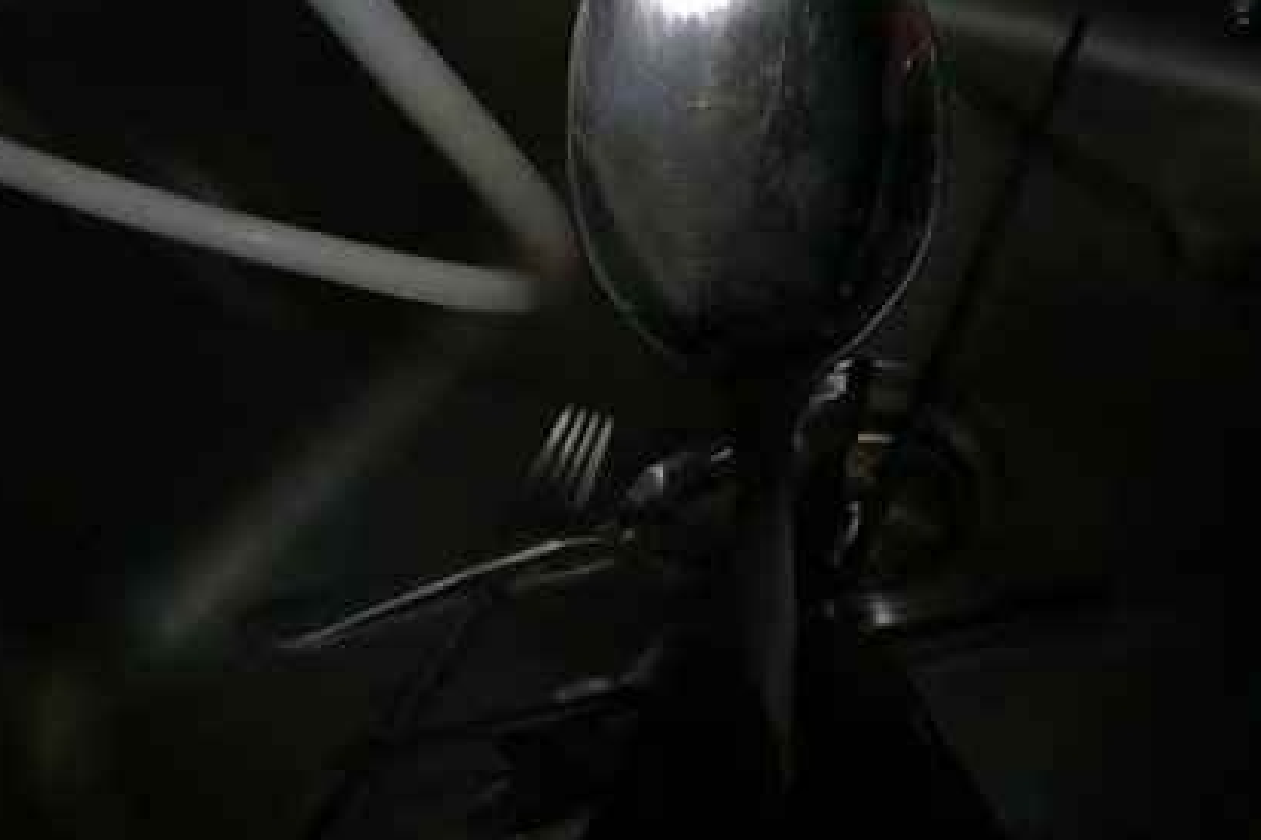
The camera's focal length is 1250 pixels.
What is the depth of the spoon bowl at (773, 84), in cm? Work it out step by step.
Physical size ≈ 3.7 cm
Edge pixels: (568, 74), (937, 92)
Size in the image = √((937 − 568)² + (92 − 74)²) = 369 px
Distance = focal length × physical size ÷ size in the image = 1250 × 3.7 ÷ 369 = 12.5 cm
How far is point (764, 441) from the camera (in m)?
0.119
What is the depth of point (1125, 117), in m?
0.471
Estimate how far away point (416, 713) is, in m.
0.354
